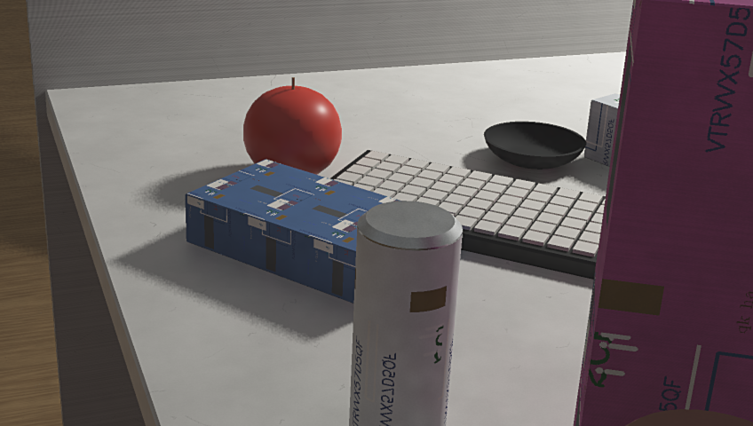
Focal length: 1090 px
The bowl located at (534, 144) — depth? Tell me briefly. I'd estimate 103.3 cm.
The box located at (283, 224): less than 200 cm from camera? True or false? True
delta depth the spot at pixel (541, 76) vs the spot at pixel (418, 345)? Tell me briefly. 70.7 cm, approximately.
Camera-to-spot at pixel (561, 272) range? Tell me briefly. Close to 80.1 cm.
